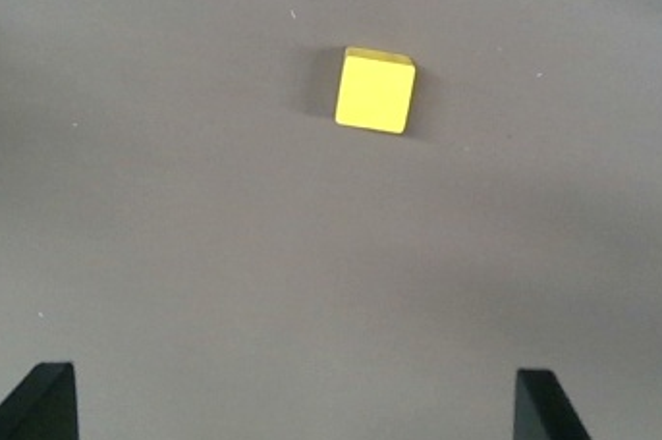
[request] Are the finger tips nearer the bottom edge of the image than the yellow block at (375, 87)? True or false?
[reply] true
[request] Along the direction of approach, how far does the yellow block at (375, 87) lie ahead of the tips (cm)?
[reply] roughly 37.2cm
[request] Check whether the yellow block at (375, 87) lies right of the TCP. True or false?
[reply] true
